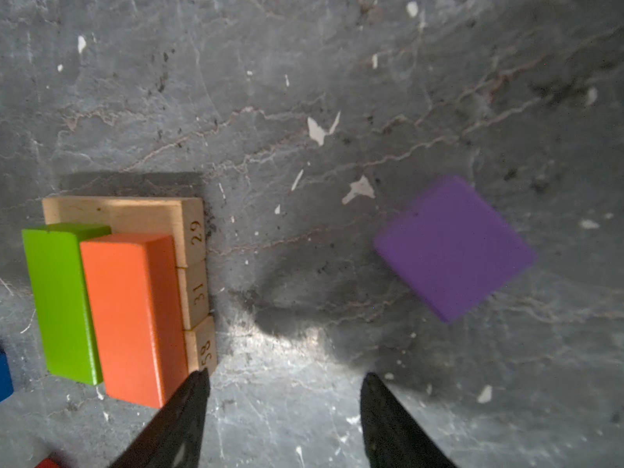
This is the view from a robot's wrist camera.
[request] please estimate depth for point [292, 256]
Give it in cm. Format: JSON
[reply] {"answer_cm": 10.3}
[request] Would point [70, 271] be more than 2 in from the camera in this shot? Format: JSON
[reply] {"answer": true}
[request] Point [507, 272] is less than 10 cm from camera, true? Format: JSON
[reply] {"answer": true}
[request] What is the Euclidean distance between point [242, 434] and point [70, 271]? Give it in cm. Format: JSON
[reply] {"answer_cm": 10.2}
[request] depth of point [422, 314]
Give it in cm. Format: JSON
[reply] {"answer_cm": 9.8}
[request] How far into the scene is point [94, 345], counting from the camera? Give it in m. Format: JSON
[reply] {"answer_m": 0.096}
